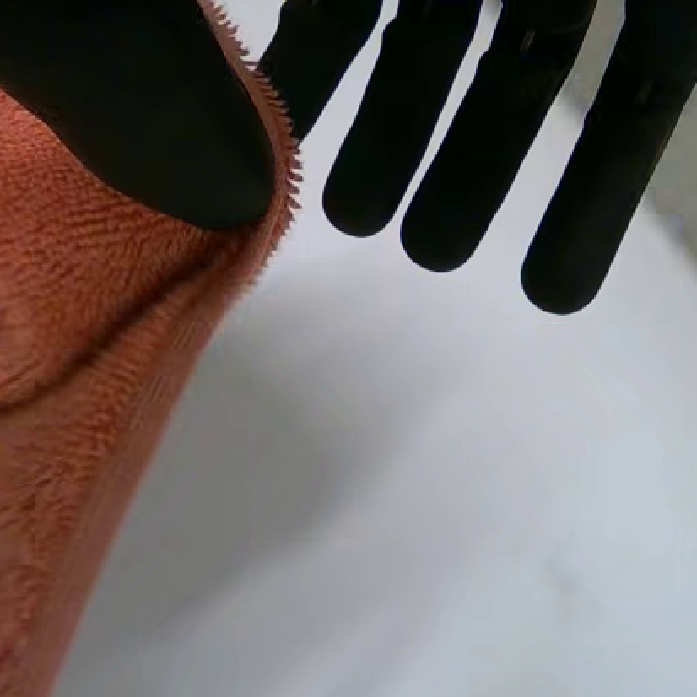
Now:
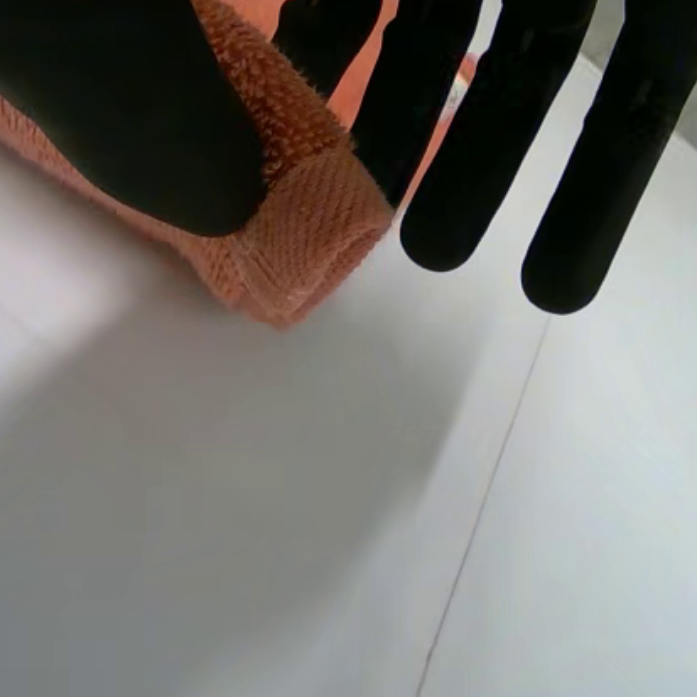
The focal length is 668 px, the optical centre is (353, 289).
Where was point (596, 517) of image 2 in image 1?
out of view
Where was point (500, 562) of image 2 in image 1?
out of view
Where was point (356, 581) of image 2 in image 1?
out of view
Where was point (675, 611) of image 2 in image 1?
out of view
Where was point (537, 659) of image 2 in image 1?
out of view
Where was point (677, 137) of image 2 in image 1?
out of view
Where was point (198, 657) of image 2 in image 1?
out of view
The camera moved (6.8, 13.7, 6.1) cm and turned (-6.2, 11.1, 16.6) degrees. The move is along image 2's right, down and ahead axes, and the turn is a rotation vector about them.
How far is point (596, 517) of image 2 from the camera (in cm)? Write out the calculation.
Same point in image 1: out of view, so can't triangulate
Depth by eye ≈ 22.3 cm
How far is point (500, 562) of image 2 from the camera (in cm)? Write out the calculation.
Same point in image 1: out of view, so can't triangulate
Depth by eye ≈ 19.2 cm
